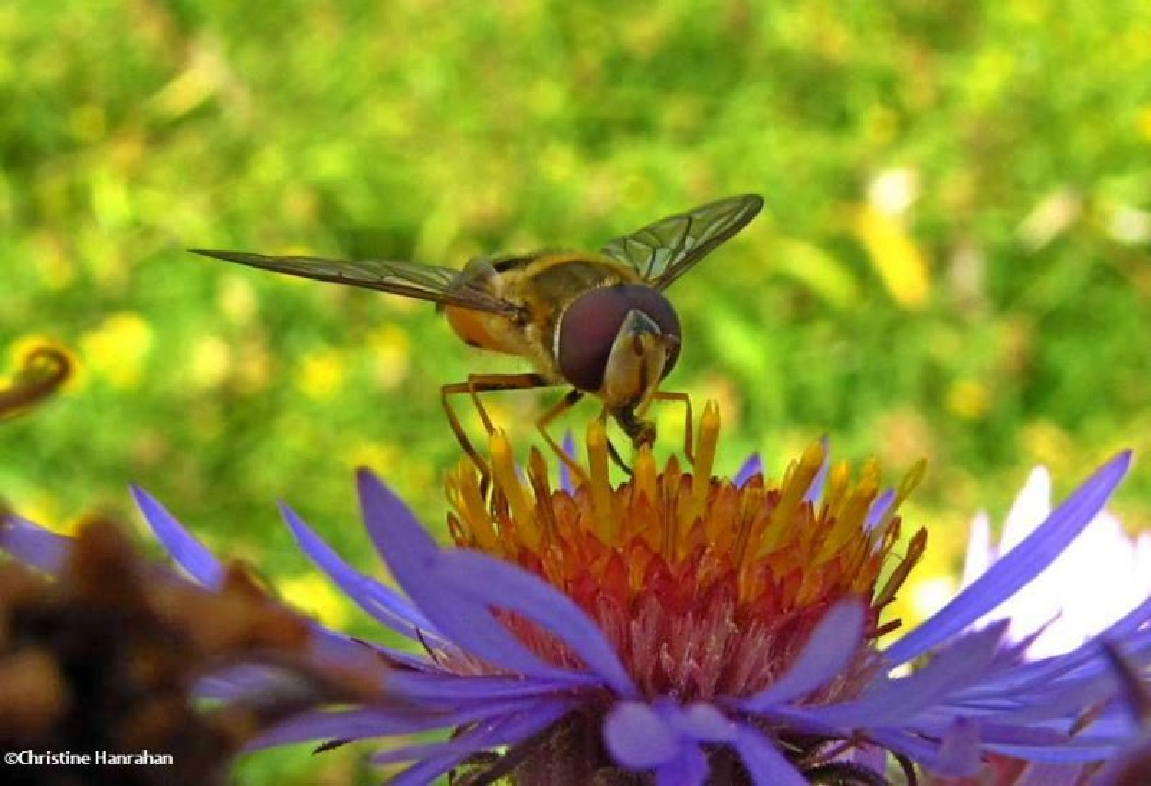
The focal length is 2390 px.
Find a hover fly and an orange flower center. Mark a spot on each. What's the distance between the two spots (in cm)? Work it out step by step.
Hover fly: pixel (557, 311), depth ~ 6.0 cm
Orange flower center: pixel (692, 556), depth ~ 4.9 cm
Offset across the image ~ 0.6 cm
Depth offset = 6.0 - 4.9 = 1.1 cm
Distance = sqrt(offset across the image**2 + depth offset**2) = sqrt(0.6**2 + 1.1**2) = 1.3 cm
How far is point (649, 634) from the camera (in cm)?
4.7
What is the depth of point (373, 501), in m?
0.04
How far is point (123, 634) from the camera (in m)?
0.04
